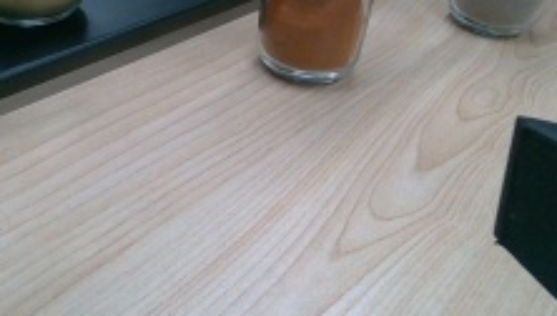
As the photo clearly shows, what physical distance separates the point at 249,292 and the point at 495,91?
22.3cm

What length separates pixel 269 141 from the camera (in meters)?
0.288

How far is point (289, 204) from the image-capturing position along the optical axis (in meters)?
0.256

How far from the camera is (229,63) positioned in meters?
0.341

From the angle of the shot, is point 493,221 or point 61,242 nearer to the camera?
point 61,242

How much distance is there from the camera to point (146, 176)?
0.253 m

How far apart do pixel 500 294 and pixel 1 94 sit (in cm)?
25.5

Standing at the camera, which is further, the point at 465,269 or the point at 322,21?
the point at 322,21

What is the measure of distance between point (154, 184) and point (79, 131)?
0.056 meters

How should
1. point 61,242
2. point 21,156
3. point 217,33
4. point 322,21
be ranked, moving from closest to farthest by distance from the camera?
point 61,242
point 21,156
point 322,21
point 217,33

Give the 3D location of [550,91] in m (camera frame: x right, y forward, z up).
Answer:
(0.166, 0.367, 0.043)

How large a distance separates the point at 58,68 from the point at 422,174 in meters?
0.205

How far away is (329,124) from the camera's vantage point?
1.010 feet

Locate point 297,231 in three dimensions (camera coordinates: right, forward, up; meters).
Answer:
(0.007, 0.243, -0.031)

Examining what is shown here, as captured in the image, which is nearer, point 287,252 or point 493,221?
point 287,252

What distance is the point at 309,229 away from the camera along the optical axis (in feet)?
0.805

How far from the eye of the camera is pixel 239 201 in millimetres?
251

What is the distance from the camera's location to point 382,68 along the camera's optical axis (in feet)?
1.187

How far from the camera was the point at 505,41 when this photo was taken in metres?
0.413

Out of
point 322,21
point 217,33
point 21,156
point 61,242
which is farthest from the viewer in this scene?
point 217,33

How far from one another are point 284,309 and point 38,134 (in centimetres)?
15.0

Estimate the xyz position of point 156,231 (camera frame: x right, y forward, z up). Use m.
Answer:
(-0.052, 0.229, -0.031)

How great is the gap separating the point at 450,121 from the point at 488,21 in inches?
4.74
